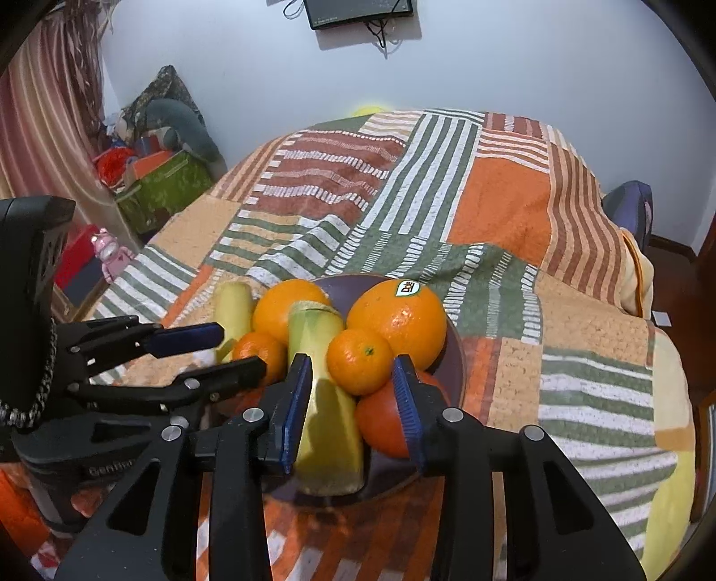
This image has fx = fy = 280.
> I need to know if the surface at (141, 395) is closer than 30 millimeters to the camera. Return a boolean.
False
> Please give distance of the surface at (167, 355) from the surface at (569, 418). No need to be exact.
263 millimeters.
> Can you tell if the surface at (153, 170) is closer to the camera than the surface at (424, 388)? Return a boolean.
False
> Can you tell how far the surface at (152, 223) is from the camera? No need to be exact.
1165 millimeters.
> What's the depth to the surface at (130, 381)? No need to be exact.
214 millimeters.
> Depth reading at the surface at (167, 355)? No need to be exact.
147 millimeters.
> Give me the depth of the surface at (569, 418). No need to be exact.
123 millimeters.
